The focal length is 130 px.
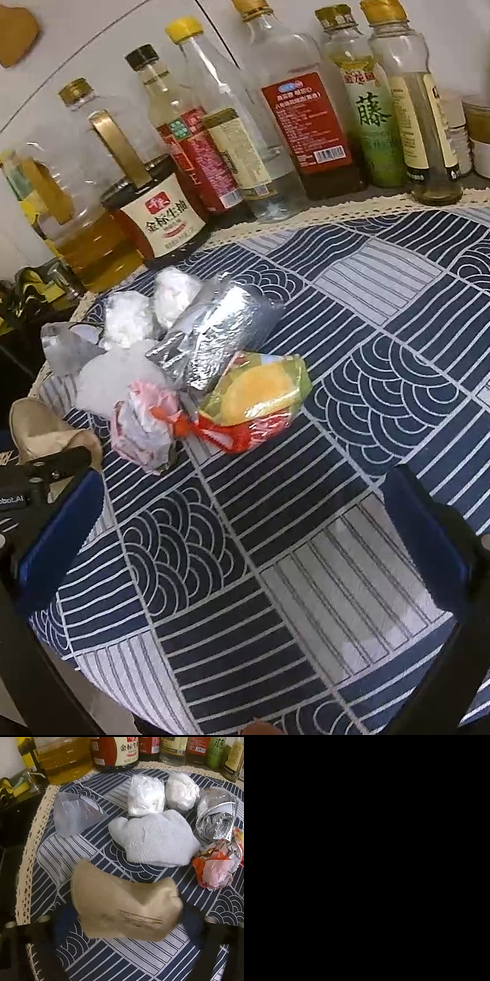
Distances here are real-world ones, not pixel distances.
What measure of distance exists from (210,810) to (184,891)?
101 mm

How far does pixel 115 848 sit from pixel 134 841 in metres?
0.04

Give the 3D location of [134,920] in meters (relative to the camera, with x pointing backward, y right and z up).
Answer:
(-0.084, 0.008, -0.043)

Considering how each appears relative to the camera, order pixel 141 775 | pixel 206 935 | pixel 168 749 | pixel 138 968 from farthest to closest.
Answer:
pixel 168 749 → pixel 141 775 → pixel 138 968 → pixel 206 935

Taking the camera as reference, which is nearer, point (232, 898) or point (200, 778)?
point (232, 898)

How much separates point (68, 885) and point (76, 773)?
231 mm

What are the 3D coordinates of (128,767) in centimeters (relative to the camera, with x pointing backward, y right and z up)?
(-22.3, 1.0, 18.8)

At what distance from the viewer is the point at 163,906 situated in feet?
0.28

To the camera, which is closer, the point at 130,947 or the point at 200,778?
the point at 130,947

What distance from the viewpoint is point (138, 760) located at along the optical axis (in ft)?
0.76

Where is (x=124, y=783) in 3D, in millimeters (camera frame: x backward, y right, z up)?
(-213, 2, 138)

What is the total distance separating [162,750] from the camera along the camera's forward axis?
0.705 feet

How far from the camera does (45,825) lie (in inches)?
7.37

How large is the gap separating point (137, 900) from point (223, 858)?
8.9cm

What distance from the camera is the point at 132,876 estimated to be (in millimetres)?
147

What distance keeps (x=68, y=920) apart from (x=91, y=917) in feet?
0.06

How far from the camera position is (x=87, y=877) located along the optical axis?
0.09 m

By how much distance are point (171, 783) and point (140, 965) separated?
22.1cm

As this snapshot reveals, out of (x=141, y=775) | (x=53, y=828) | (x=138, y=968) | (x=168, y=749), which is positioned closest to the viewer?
(x=138, y=968)

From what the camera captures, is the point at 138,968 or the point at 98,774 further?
the point at 98,774

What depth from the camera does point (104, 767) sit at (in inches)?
8.71

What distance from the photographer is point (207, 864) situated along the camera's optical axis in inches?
4.30

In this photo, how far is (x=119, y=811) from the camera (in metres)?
0.19
